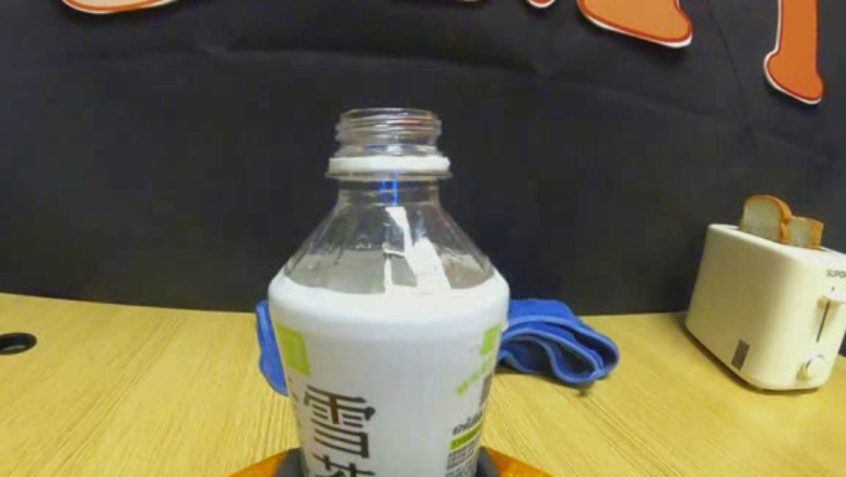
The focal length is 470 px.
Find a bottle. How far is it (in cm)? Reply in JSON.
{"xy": [390, 295], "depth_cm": 8.5}
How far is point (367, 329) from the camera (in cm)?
8.3
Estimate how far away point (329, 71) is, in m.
0.407
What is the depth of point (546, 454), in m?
0.263
